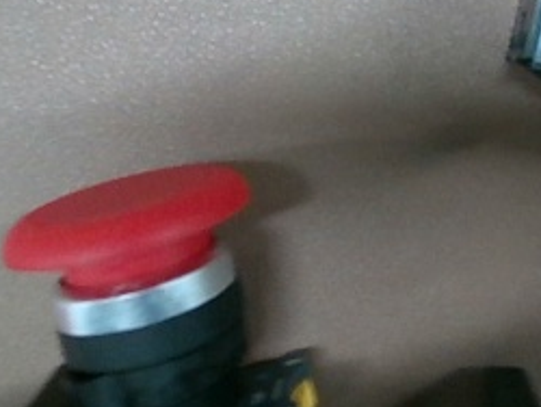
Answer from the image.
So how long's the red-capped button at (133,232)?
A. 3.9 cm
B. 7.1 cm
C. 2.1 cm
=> A.
